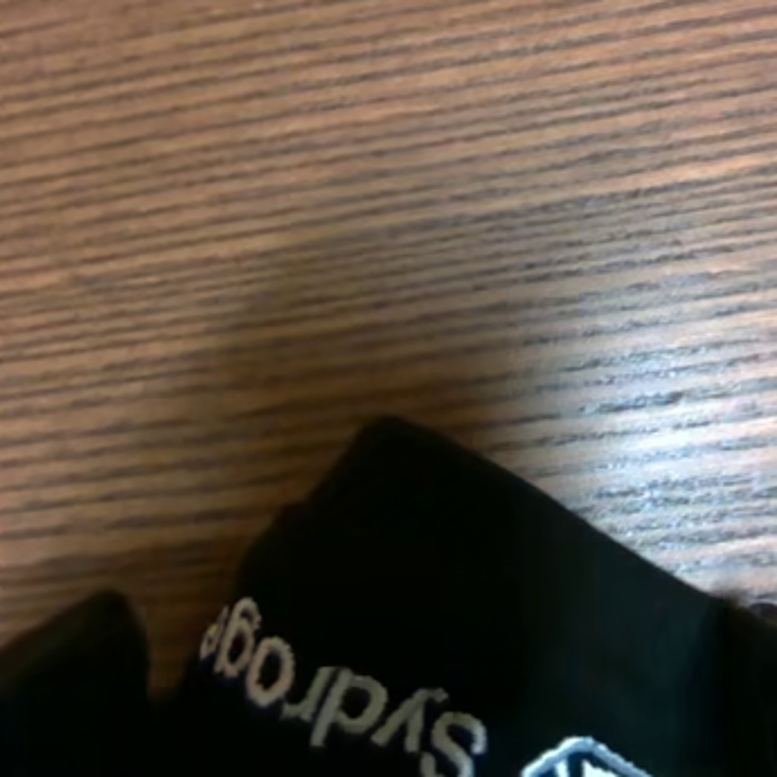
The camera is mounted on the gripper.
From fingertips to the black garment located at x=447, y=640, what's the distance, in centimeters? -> about 1.6 centimeters
